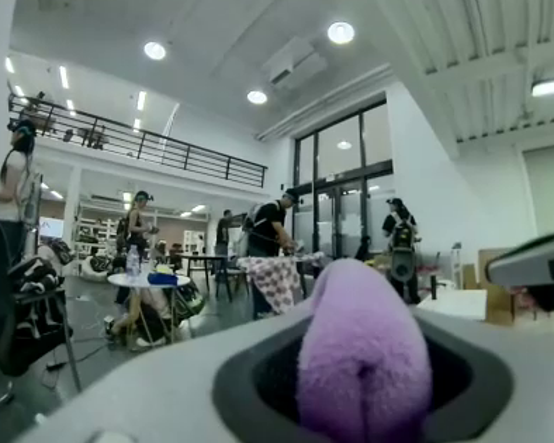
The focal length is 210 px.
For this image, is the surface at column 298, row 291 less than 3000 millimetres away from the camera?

yep

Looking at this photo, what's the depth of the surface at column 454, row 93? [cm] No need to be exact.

167 centimetres

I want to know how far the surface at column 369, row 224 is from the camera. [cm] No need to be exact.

453 centimetres

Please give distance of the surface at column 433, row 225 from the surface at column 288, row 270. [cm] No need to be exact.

288 centimetres

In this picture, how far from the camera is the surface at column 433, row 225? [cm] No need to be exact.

313 centimetres

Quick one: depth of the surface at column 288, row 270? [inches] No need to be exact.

85 inches

